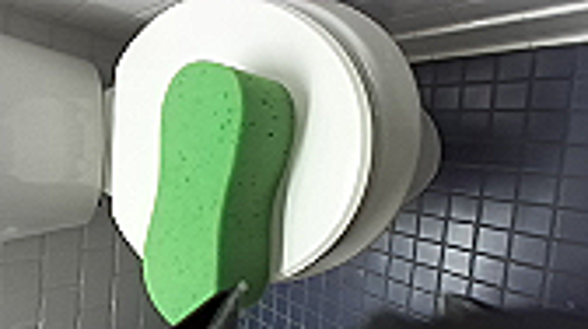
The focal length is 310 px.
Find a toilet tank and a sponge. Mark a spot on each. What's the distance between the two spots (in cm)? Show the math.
Toilet tank: at (50, 131), depth ~ 52.8 cm
Sponge: at (229, 110), depth ~ 23.4 cm
Offset in the image plane ~ 36.6 cm
Depth offset = 52.8 - 23.4 = 29.4 cm
Total distance = sqrt(offset in the image plane**2 + depth offset**2) = sqrt(36.6**2 + 29.4**2) = 46.9 cm
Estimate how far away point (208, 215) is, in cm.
24.9
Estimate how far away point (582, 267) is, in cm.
48.4
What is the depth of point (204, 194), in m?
0.252
